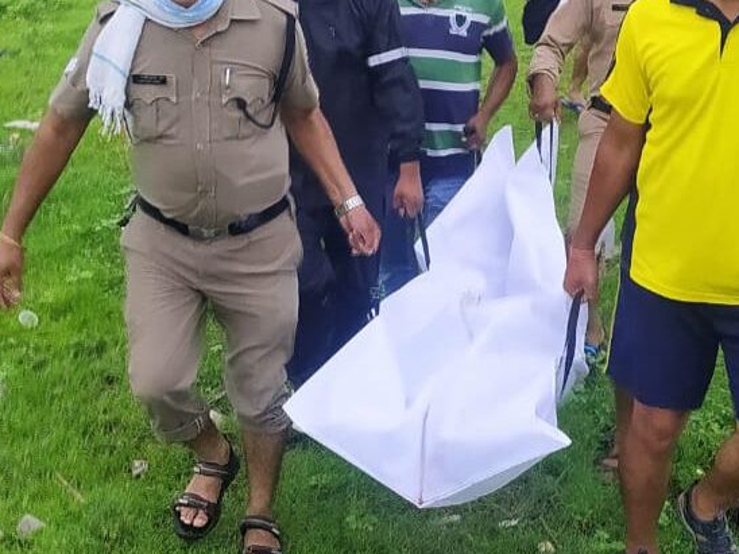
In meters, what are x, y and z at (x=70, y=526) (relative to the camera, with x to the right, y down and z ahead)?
(-0.97, 0.81, 3.68)

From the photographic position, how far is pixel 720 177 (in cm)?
260

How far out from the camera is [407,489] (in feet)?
9.82

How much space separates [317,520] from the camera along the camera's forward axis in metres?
3.69

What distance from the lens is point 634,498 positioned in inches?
123

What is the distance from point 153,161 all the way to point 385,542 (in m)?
1.42

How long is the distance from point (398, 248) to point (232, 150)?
163 centimetres

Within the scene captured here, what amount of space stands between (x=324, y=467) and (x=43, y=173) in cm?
148

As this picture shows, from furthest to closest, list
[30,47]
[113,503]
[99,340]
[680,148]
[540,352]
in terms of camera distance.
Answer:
[30,47]
[99,340]
[113,503]
[540,352]
[680,148]

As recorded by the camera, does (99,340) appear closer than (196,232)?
No

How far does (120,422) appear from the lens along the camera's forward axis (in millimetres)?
4399

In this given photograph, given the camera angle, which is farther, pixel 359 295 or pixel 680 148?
pixel 359 295

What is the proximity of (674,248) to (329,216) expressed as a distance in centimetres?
162

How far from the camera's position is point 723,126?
101 inches

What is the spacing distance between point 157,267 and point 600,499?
1.69 metres

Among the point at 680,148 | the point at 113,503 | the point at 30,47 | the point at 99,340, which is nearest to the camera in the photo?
the point at 680,148

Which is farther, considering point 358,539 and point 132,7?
point 358,539

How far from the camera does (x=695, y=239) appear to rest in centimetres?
268

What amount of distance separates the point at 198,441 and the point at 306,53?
1300 millimetres

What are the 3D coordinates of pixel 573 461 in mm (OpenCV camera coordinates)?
(752, 679, 3970)

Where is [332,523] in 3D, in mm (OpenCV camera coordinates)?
(-120, 820, 3675)

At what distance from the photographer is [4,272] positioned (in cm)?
325

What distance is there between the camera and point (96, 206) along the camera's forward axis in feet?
21.3
